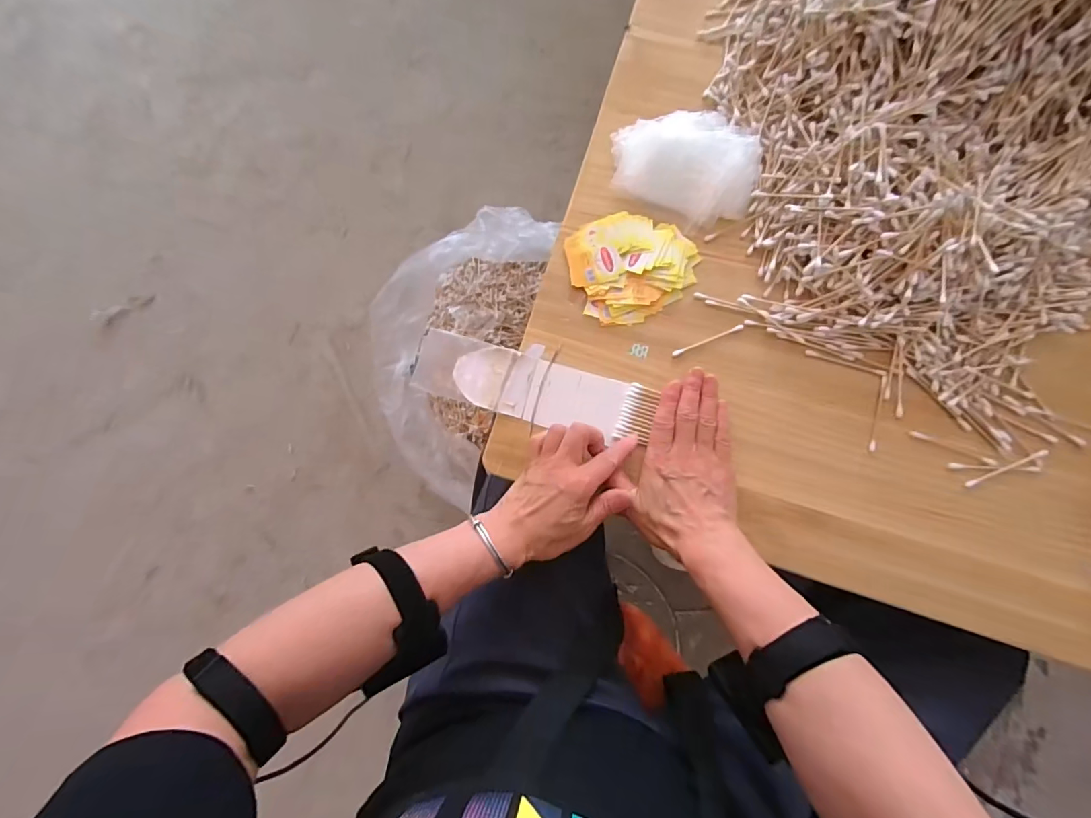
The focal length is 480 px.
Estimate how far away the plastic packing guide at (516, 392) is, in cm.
46.4
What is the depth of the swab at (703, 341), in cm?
45.2
